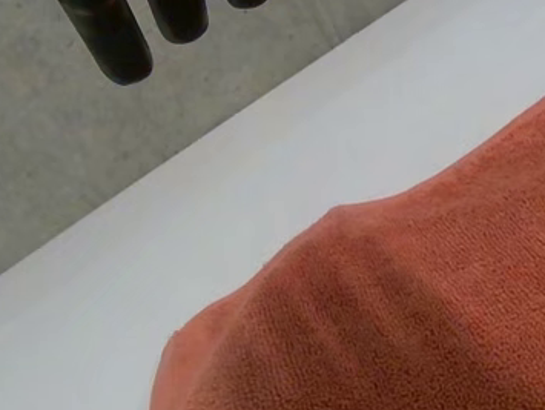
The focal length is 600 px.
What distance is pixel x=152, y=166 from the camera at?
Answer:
69.6 centimetres
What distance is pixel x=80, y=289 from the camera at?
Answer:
50.2 centimetres
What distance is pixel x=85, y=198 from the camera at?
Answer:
68.4 centimetres
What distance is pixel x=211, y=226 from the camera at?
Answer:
45.8 centimetres
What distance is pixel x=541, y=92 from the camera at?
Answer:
34.9 centimetres
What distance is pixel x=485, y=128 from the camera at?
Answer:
35.1 centimetres
